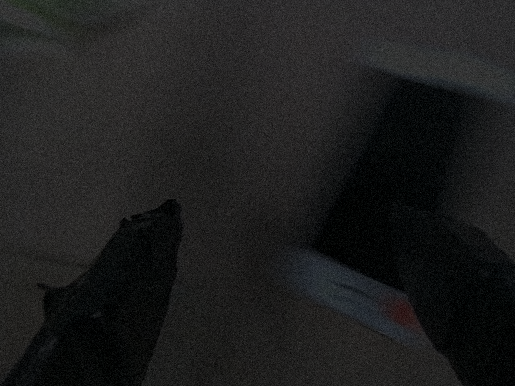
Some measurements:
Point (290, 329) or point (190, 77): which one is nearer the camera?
point (290, 329)

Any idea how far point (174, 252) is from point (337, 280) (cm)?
roughly 6.8 cm

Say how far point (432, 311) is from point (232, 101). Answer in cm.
roughly 13.3 cm

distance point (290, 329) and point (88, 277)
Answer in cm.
roughly 8.8 cm

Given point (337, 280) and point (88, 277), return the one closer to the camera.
point (88, 277)

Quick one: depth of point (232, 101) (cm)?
roughly 17.0 cm

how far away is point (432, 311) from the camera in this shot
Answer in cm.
roughly 7.6 cm

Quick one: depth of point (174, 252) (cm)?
roughly 9.4 cm

